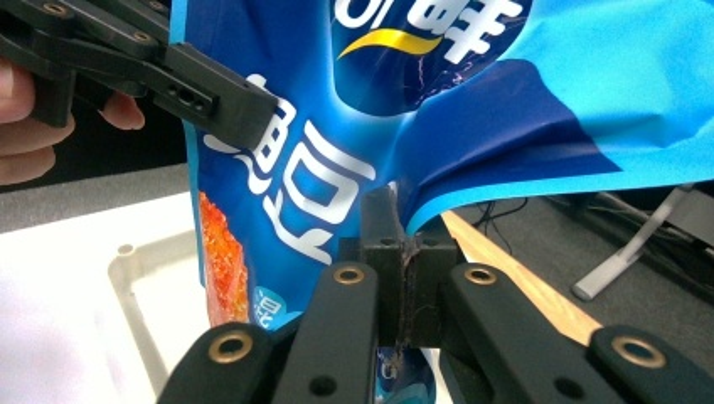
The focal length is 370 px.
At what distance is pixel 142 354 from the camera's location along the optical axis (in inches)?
11.17

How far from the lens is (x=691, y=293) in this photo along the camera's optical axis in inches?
56.35

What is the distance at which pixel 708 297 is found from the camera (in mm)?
1433

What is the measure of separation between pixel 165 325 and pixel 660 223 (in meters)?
1.659

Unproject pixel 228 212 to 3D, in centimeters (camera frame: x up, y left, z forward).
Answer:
(-0.5, 5.3, 15.3)

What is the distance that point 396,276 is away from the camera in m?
0.076

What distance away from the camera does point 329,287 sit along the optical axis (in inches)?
2.63

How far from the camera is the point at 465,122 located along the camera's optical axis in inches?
3.30

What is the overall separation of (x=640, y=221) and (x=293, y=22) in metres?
2.101

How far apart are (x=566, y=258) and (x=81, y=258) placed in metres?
1.602

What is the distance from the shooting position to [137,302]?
33.9 centimetres

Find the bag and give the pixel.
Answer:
(455, 93)

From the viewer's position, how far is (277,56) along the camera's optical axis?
119mm

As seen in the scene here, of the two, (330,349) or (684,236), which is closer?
(330,349)

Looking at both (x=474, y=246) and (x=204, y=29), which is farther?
(x=474, y=246)

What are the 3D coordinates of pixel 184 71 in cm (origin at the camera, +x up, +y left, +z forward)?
(4.5, 5.9, 12.5)

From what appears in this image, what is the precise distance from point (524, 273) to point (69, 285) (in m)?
0.516

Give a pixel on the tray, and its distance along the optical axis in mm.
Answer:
(155, 278), 362 mm

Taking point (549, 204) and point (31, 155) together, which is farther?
point (549, 204)
